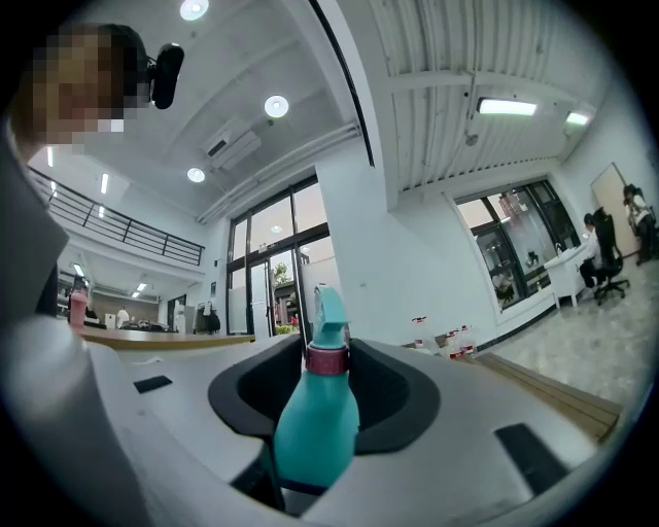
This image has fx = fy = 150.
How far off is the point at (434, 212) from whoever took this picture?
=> 7.3 ft
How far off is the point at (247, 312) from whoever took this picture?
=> 11.1 ft
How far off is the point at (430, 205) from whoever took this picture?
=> 7.4 ft
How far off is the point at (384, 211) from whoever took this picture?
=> 8.4 ft
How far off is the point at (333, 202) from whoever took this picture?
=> 9.9 ft
